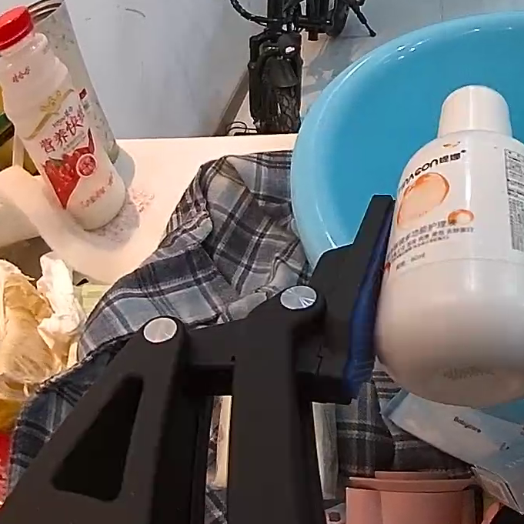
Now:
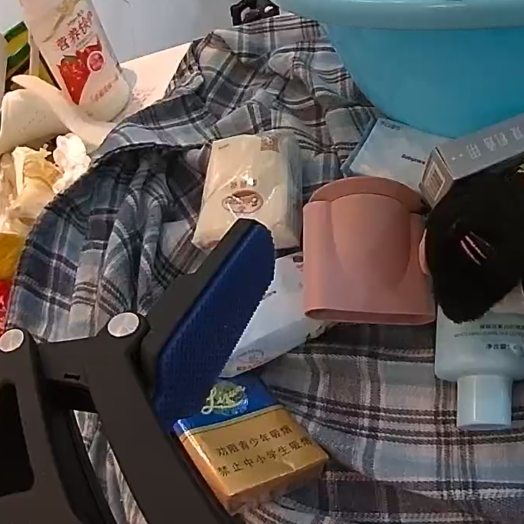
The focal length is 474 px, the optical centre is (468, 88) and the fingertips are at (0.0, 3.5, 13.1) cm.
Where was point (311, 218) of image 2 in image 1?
[357, 503]
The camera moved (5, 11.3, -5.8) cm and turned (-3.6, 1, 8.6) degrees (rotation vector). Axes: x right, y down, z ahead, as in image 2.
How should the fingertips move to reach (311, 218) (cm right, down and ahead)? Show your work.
Same point in image 1: (357, 503)
Lens distortion: too large to triangulate
Depth ≈ 20.8 cm
Right of the camera ≈ -7.4 cm
Down from the camera ≈ 6.1 cm
Offset = (right, down, depth) − fingertips = (-7.4, 6.1, 20.8) − (0.0, 3.5, 13.1) = (-7.4, 2.6, 7.7) cm
Between the fingers? no
